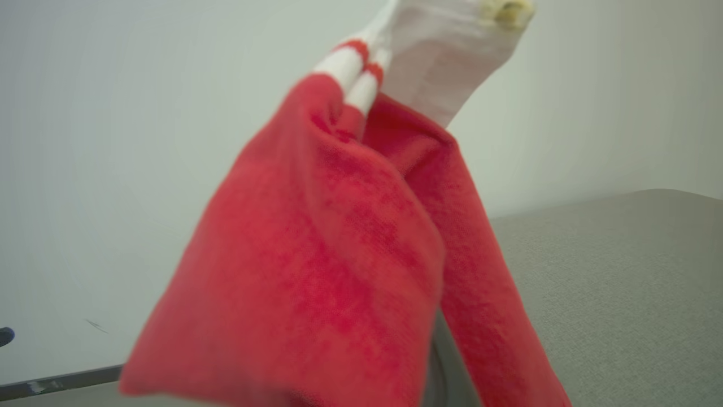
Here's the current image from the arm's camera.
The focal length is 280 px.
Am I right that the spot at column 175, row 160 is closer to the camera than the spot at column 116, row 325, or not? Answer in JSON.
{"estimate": true}
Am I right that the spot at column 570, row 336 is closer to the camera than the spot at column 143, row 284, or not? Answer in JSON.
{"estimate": true}
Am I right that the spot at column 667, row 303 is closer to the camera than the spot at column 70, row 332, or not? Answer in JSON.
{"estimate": true}
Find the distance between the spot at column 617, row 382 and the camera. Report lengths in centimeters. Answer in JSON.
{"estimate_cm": 23}
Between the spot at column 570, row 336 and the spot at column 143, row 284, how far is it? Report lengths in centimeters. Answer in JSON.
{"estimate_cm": 76}
